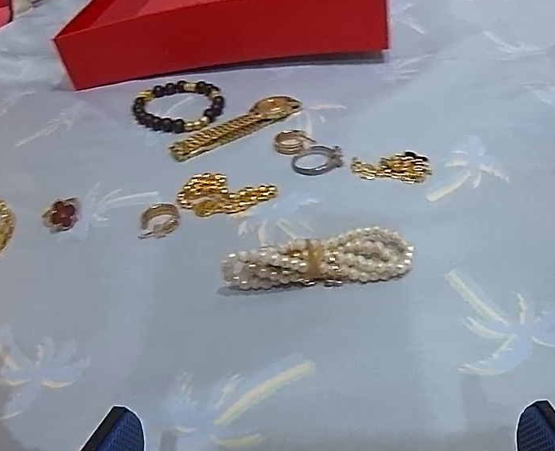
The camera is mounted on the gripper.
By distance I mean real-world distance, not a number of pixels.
spatial distance the spot at pixel (120, 323) to the spot at pixel (138, 431):
6.9 centimetres.
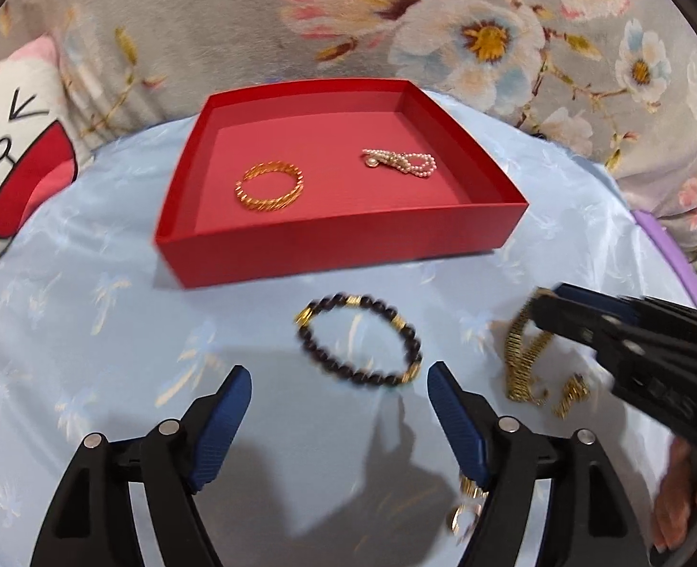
spatial distance the spot at pixel (435, 481) to the spot at pixel (536, 285):
16.8 centimetres.
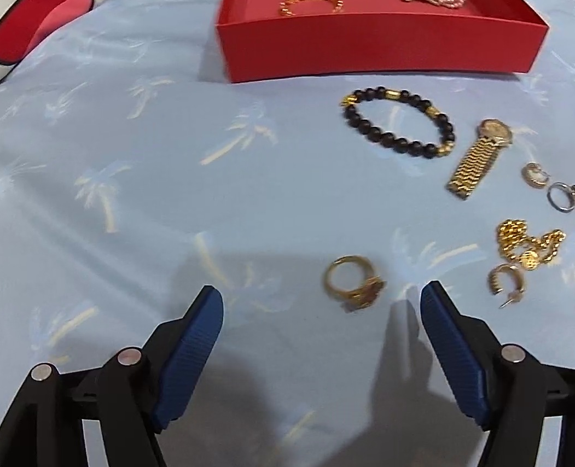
spatial distance the spot at pixel (359, 258) to the spot at pixel (208, 44):
21.9 centimetres.
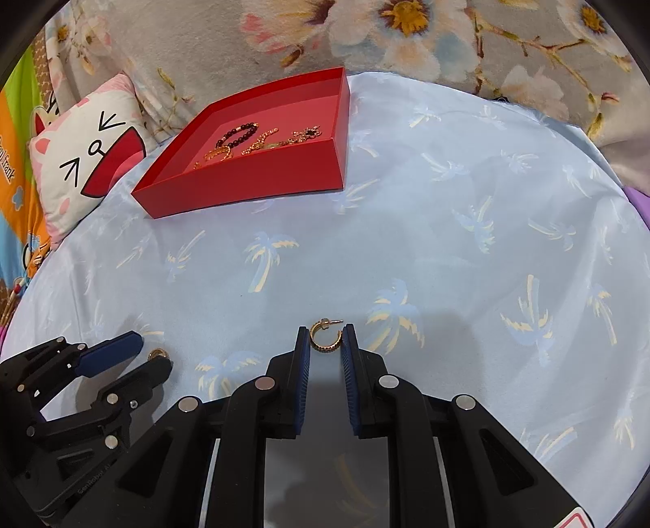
spatial distance the spot at pixel (244, 338) to the spot at pixel (199, 374):
3.7 centimetres.
